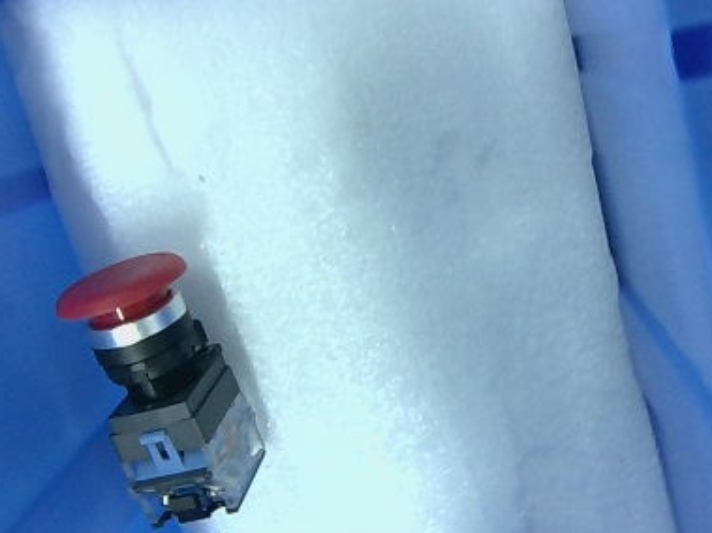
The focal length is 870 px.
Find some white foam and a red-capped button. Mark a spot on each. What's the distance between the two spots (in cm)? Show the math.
White foam: pixel (327, 109), depth ≈ 25.8 cm
Red-capped button: pixel (119, 295), depth ≈ 24.2 cm
Offset in the image plane ≈ 7.8 cm
Depth offset = 25.8 - 24.2 = 1.6 cm
Distance = sqrt(offset in the image plane^2 + depth offset^2) = sqrt(7.8^2 + 1.6^2) = 8.0 cm
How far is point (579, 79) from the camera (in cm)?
25.3
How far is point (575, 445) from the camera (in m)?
0.272
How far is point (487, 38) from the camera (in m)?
0.253
